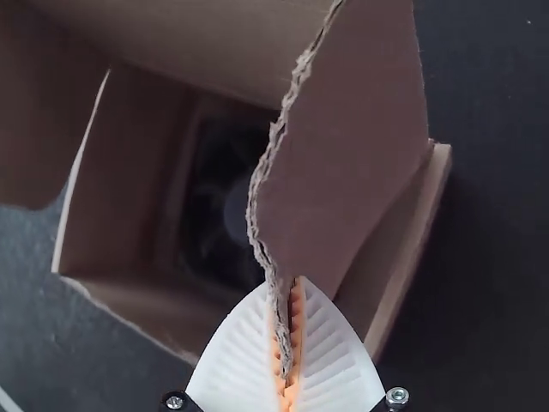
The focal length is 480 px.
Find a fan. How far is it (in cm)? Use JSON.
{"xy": [218, 253], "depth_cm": 27.4}
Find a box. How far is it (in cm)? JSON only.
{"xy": [115, 85], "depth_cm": 23.8}
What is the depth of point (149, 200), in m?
0.295
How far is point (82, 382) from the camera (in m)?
0.342
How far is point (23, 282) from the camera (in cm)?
37.0
